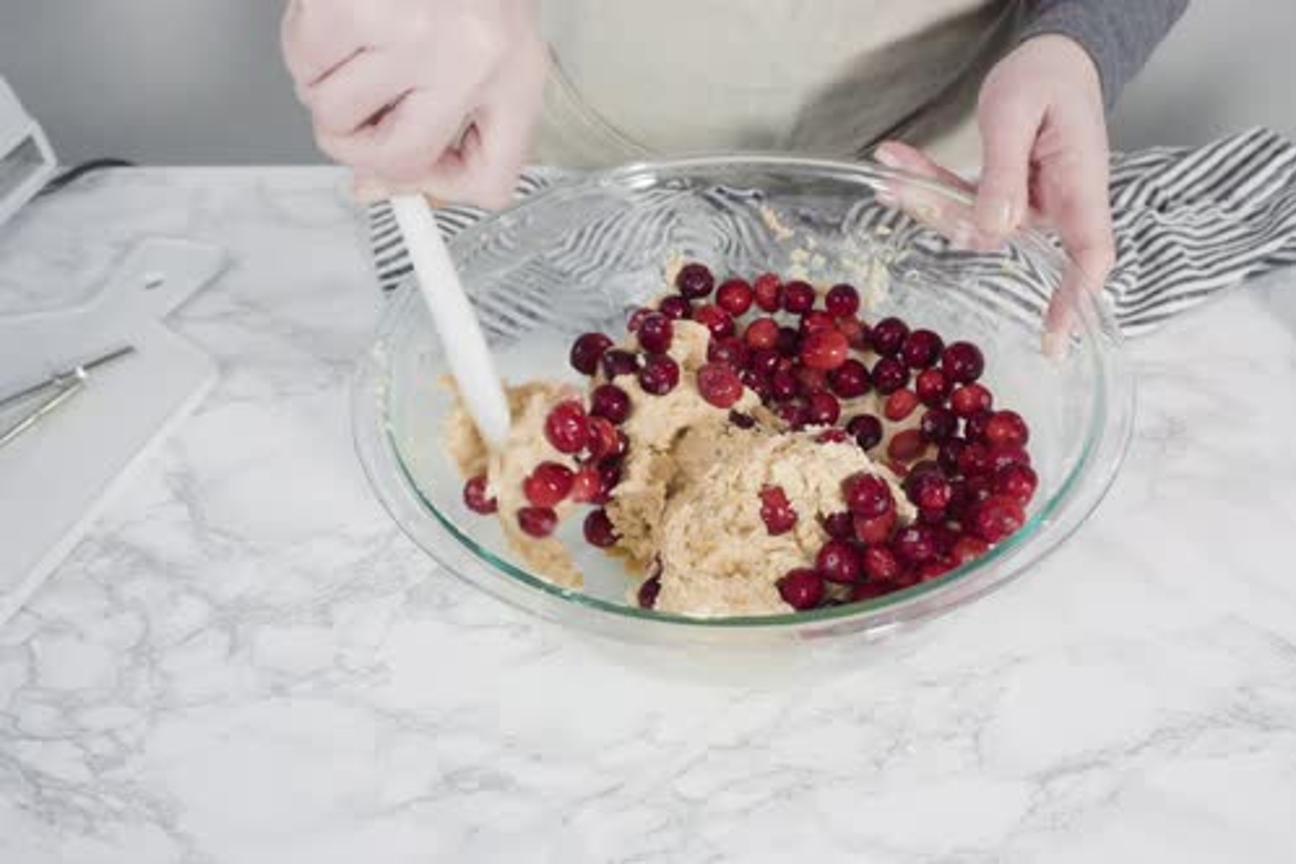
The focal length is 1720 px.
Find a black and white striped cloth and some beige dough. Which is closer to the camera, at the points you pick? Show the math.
Black and white striped cloth: at (1172, 212), depth ≈ 74.3 cm
Beige dough: at (680, 487), depth ≈ 60.4 cm
Compare the depths: 60.4 < 74.3
Closer: beige dough
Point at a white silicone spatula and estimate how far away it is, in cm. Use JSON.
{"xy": [454, 321], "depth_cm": 57.0}
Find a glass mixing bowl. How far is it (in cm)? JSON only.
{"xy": [745, 235], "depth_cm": 68.2}
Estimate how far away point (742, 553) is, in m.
0.557
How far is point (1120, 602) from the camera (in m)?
0.615
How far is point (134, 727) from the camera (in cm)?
59.0
